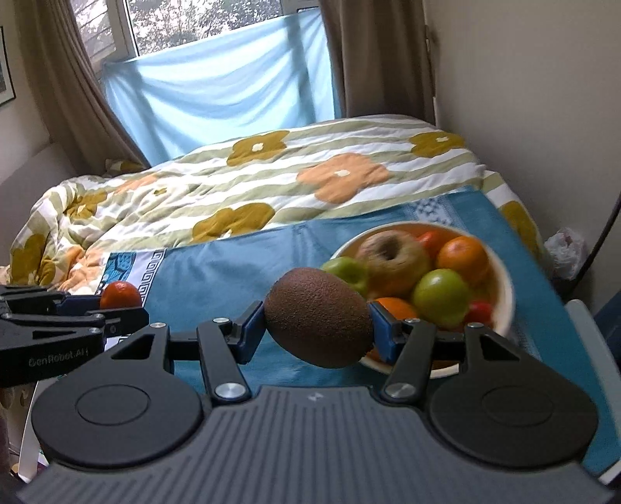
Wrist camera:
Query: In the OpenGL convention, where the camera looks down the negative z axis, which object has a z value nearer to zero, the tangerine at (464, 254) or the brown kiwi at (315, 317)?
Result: the brown kiwi
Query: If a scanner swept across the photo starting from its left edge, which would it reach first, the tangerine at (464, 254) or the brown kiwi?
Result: the brown kiwi
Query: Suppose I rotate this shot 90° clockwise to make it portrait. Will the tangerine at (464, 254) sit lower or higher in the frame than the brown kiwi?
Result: lower
